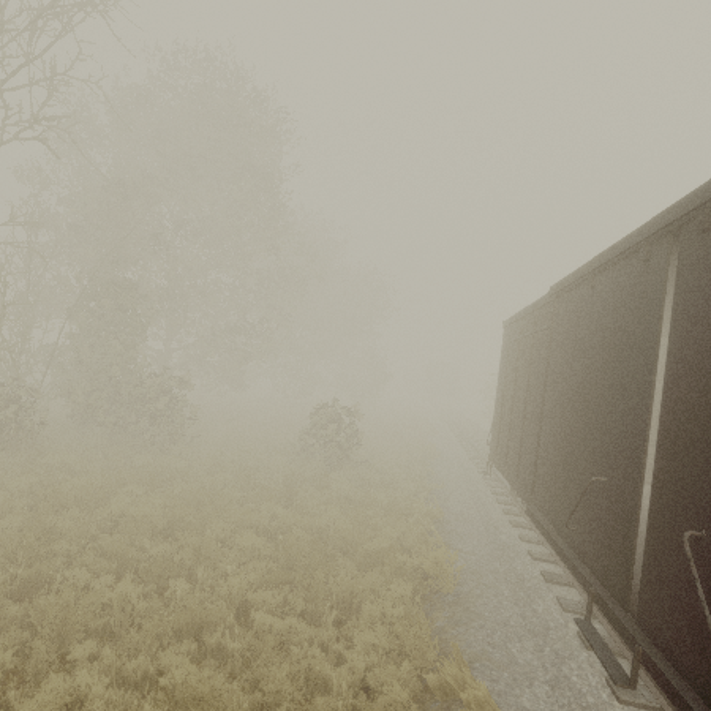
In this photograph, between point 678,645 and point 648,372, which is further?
point 648,372

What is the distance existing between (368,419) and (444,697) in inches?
1120

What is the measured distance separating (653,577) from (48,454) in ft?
42.9

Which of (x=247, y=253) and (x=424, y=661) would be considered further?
(x=247, y=253)

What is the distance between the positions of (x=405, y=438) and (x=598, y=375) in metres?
21.1

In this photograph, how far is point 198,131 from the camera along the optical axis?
73.1 ft

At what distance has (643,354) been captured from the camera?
498 cm

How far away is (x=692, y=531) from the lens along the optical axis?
3.68m

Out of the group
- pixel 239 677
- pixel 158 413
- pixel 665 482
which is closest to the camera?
pixel 665 482

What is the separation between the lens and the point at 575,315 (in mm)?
7425

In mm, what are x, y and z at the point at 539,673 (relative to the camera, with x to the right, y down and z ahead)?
(2104, 3697, 6031)

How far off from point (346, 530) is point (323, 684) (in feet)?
13.7

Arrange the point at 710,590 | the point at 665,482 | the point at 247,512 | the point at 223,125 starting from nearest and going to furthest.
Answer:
the point at 710,590, the point at 665,482, the point at 247,512, the point at 223,125

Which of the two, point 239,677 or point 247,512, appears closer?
point 239,677

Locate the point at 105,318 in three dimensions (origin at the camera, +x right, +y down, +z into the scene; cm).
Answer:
(-871, -129, 1681)

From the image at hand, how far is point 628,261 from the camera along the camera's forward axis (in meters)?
5.66

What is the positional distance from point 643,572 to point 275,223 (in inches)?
859

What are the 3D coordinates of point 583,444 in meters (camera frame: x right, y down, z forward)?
(2.71, 1.08, 6.33)

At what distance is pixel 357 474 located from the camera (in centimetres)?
1609

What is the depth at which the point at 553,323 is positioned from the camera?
8605 millimetres
